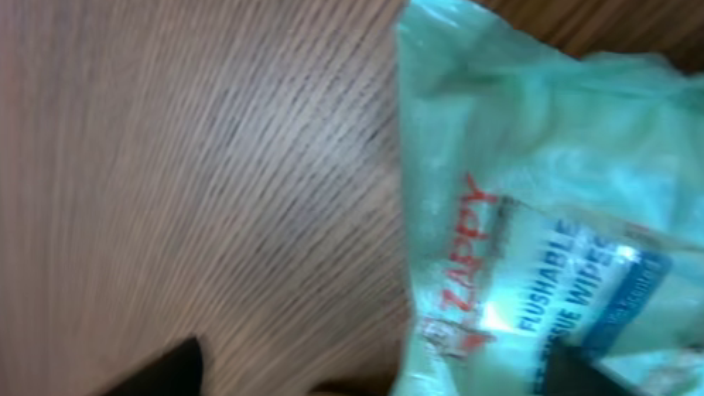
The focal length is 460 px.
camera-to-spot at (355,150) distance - 12 cm
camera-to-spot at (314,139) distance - 13 cm
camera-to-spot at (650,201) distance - 7 cm
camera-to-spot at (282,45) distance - 12 cm
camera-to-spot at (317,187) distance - 14 cm
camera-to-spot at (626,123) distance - 7 cm
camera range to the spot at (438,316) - 10 cm
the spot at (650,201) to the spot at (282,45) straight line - 9 cm
